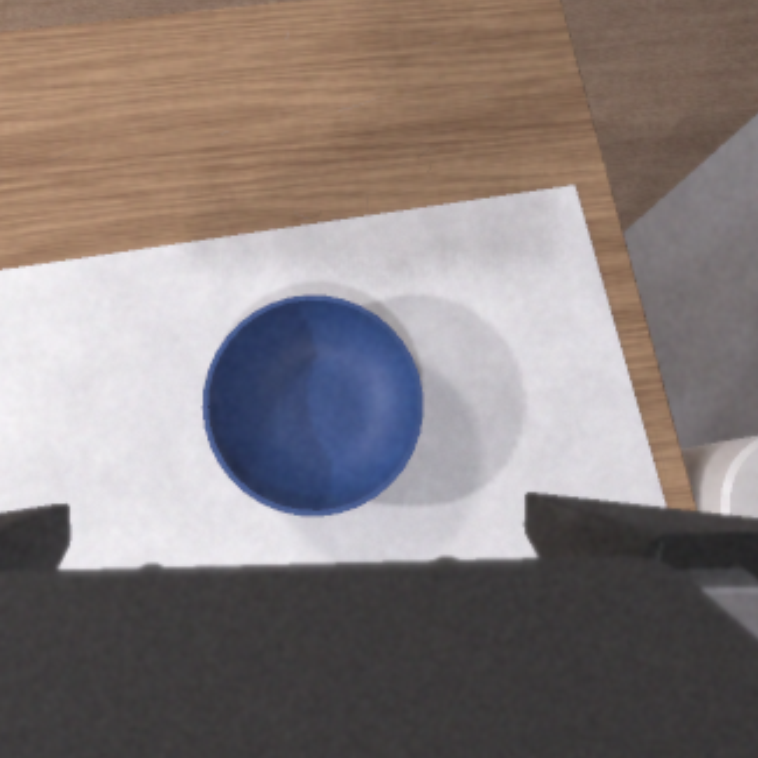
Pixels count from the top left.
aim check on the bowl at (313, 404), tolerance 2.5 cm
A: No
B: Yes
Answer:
A
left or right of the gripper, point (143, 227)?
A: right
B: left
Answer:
B
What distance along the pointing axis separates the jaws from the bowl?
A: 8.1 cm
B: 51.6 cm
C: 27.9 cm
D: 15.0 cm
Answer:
C
